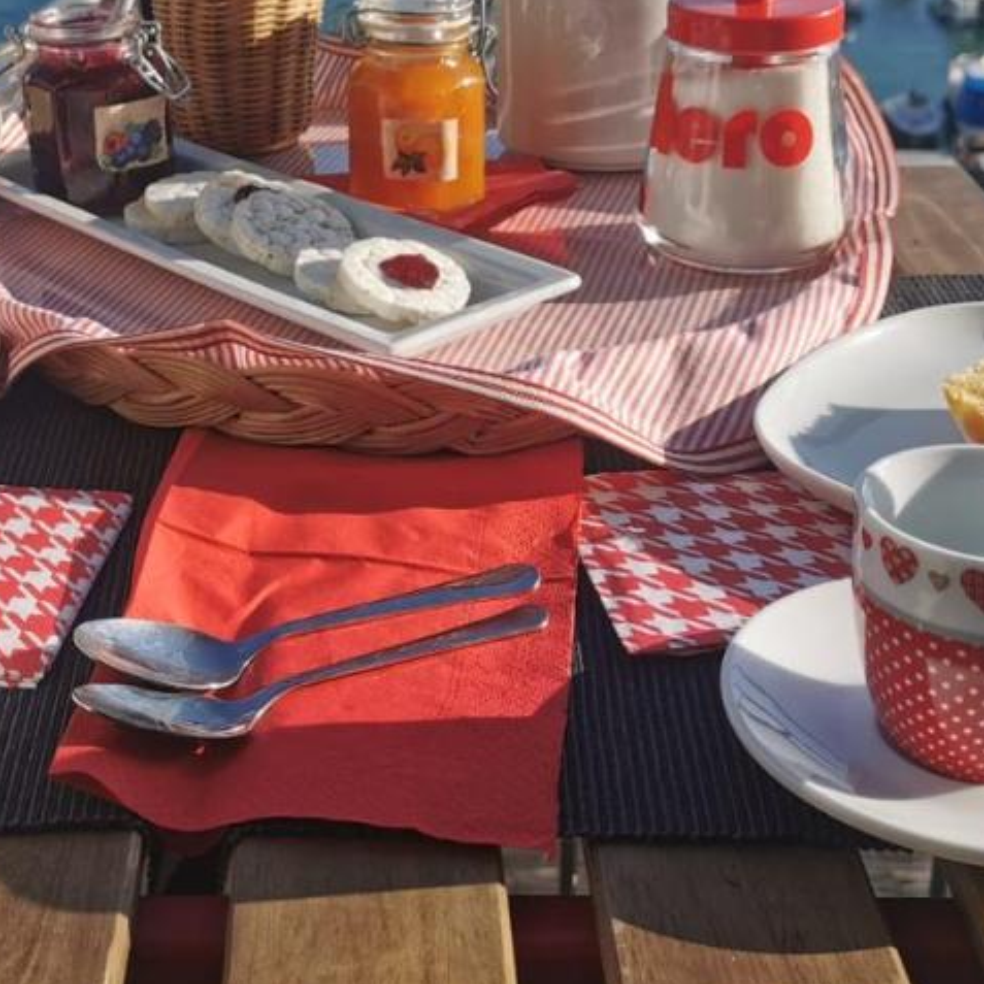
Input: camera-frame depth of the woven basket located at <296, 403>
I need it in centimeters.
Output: The woven basket located at <296, 403> sits about 78 cm away.
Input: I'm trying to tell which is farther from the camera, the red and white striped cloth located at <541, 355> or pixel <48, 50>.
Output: It would be pixel <48, 50>.
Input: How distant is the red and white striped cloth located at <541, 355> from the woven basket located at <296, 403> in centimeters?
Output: Close to 10 cm.
